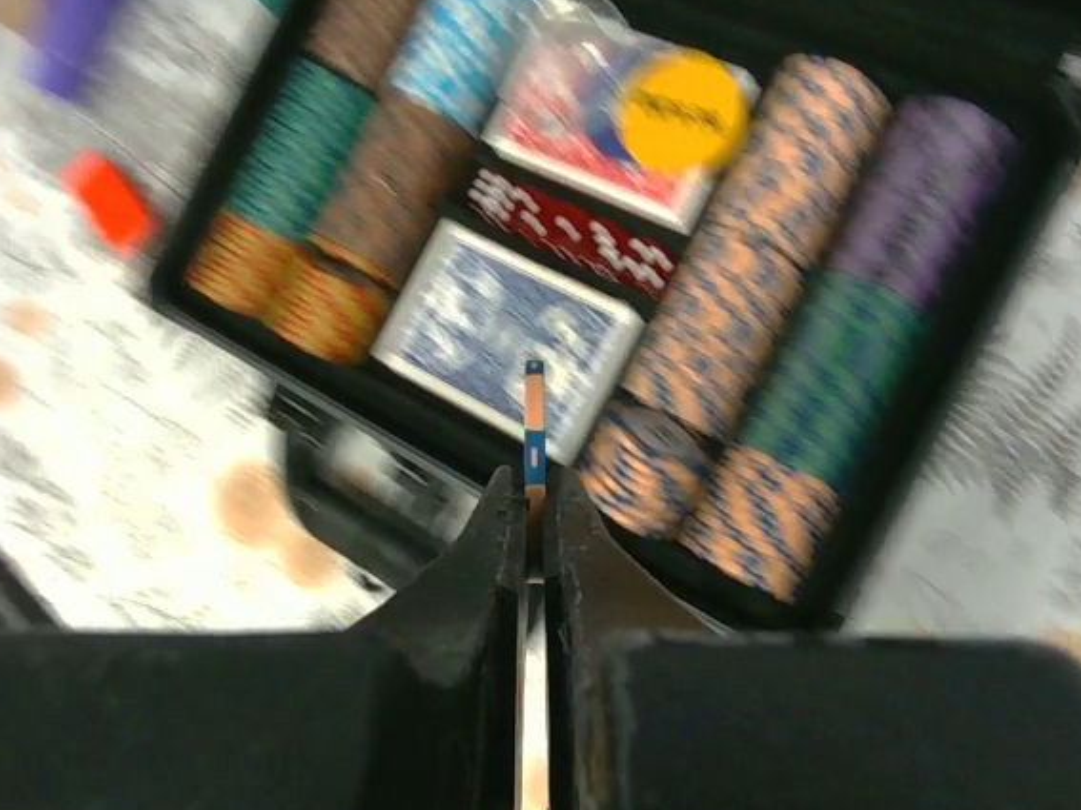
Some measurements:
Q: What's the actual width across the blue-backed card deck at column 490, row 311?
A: The blue-backed card deck at column 490, row 311 is roughly 6.4 centimetres across.
